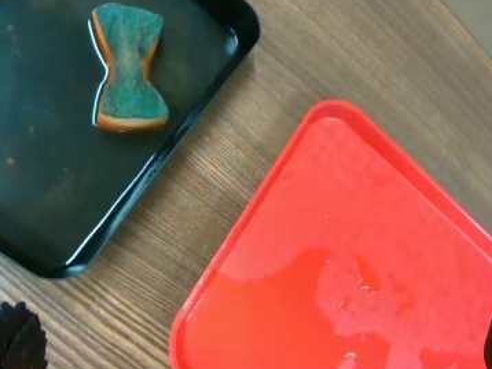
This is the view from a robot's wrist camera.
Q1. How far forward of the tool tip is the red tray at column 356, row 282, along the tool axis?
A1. Measured along the approach axis, the fingertips are short of the red tray at column 356, row 282 by 26.6 centimeters.

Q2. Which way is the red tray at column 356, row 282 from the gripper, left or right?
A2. To bring the tool in line with the red tray at column 356, row 282, nudge it right.

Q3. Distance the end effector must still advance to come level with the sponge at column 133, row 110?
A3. Only counting the approach direction, the sponge at column 133, row 110 is forward of the fingertip plane by 24.6 centimeters.

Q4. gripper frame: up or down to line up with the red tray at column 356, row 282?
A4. For pointing at the red tray at column 356, row 282, the required vertical shift in gripper coordinates is down.

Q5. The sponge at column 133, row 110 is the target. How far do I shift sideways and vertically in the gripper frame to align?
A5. The alignment correction needed for the sponge at column 133, row 110 in the tool frame is 9.6 centimeters left and 3.1 centimeters down.

